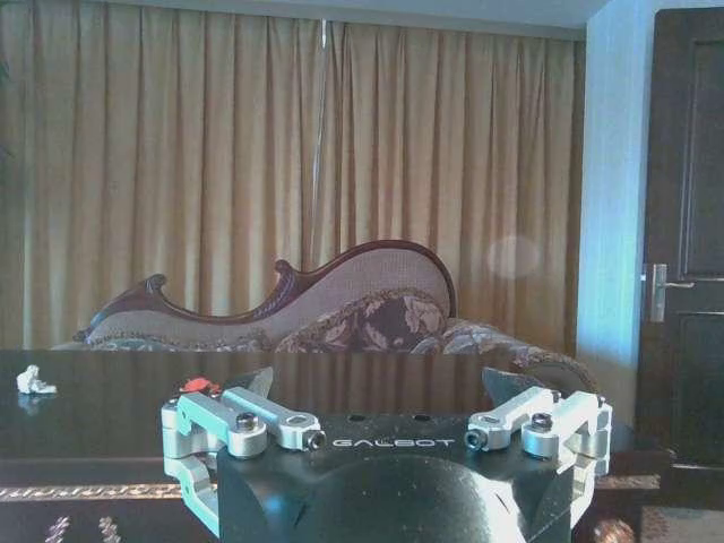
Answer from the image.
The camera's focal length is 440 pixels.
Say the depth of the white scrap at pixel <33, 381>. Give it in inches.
23.1 in
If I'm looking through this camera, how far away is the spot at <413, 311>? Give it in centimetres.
179.5 cm
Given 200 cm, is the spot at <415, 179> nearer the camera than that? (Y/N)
N
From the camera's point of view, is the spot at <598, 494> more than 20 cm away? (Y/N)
Y
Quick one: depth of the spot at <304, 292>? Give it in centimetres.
204.0 cm
